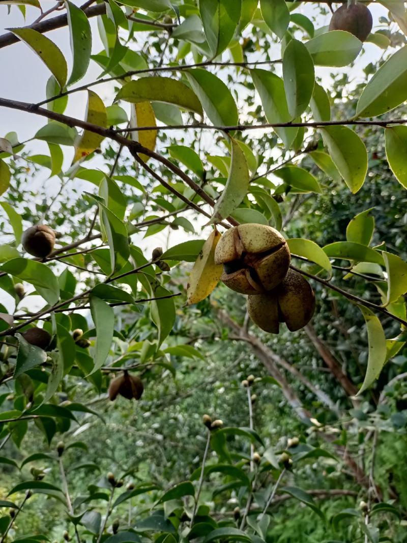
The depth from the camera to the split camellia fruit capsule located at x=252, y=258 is 31.0 centimeters.
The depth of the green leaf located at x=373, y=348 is 36.2 centimeters.
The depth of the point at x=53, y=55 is 33.0 centimeters.
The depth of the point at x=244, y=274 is 31.6 centimeters.
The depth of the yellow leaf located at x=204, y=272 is 33.5 centimeters.
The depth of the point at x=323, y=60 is 34.7 centimeters.
